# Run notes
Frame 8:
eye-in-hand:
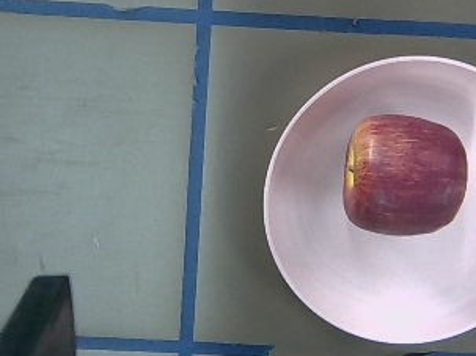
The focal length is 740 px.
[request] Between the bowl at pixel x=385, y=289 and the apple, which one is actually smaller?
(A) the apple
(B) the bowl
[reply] A
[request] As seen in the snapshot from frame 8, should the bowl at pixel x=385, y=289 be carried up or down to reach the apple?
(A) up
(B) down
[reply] A
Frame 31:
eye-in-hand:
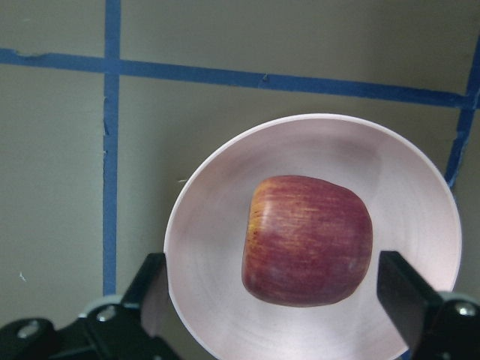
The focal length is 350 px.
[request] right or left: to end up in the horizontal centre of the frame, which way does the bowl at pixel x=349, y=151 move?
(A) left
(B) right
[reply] A
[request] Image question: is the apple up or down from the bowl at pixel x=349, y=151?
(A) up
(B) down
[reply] B
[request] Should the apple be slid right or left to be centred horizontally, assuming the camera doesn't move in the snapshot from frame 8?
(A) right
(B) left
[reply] B
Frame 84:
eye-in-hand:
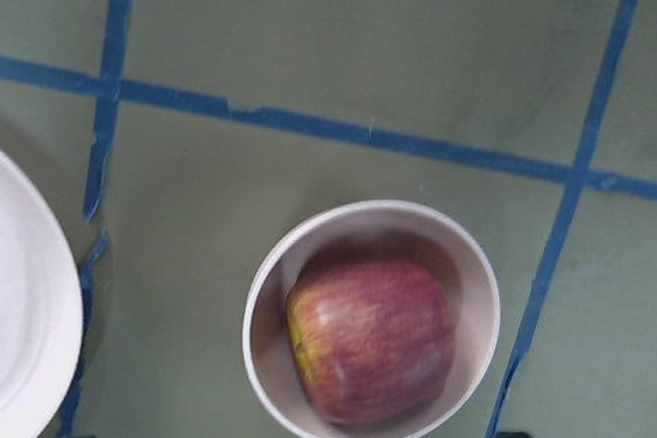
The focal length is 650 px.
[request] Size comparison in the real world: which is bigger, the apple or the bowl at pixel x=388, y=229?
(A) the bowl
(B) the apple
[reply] A
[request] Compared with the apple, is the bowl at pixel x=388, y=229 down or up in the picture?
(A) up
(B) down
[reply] A
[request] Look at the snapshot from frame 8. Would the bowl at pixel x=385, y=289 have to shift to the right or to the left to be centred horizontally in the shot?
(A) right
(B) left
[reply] B
